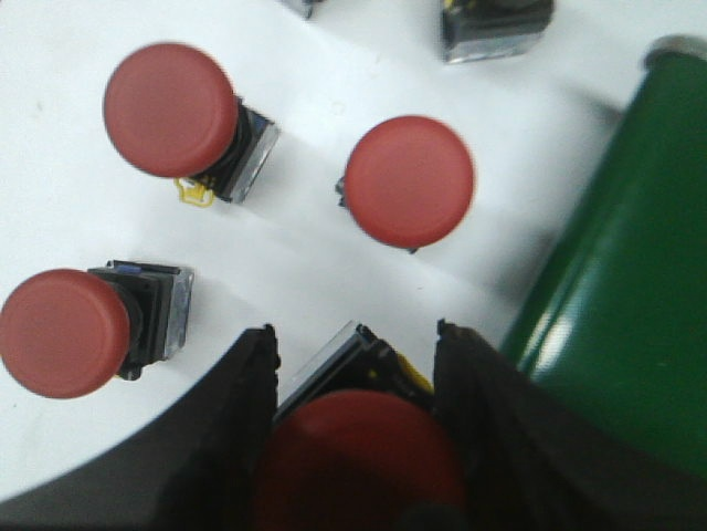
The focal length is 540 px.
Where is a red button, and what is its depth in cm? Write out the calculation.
Location: (170, 110)
Edges: (122, 62), (218, 158)
Span in the image = sqrt((218 - 122)^2 + (158 - 62)^2) = 136 px
True span: about 3.8 cm
Distance = focal length * true span / span in the image = 540 * 3.8 / 136 = 15.1 cm
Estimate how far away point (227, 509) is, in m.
0.088
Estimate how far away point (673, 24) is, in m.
0.226
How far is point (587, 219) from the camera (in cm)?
16.4
